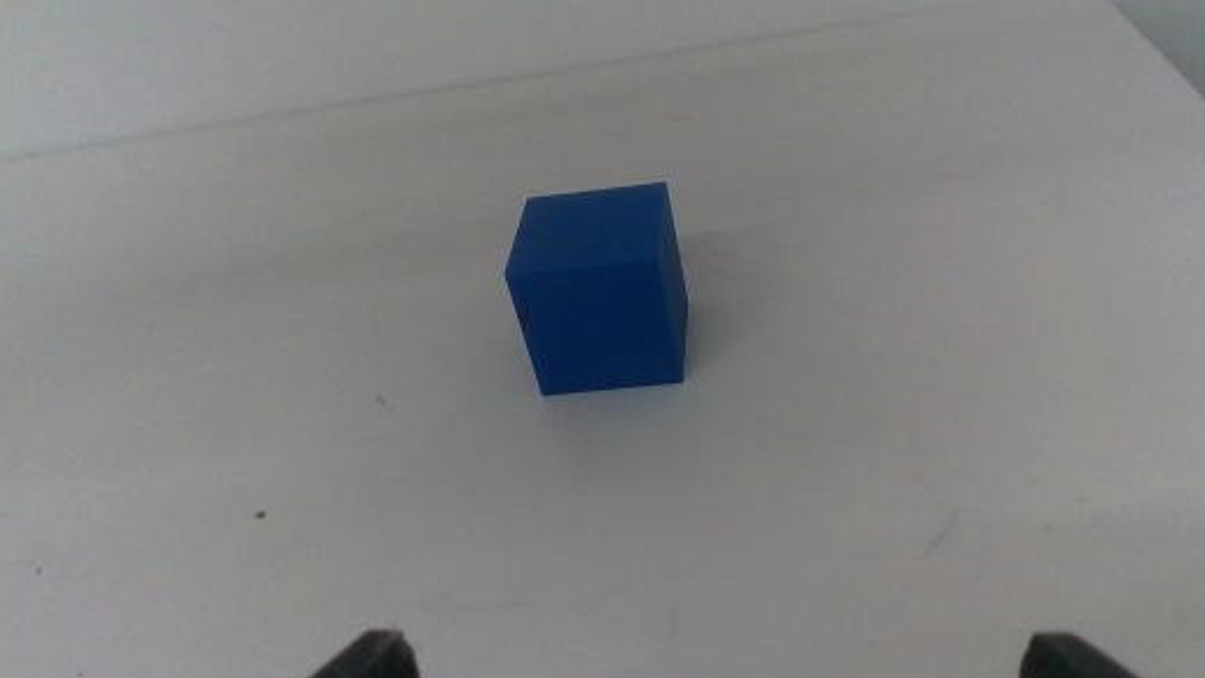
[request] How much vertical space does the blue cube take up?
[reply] Its top is 5.0 cm up.
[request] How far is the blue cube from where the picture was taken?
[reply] I'd estimate 33.4 cm.
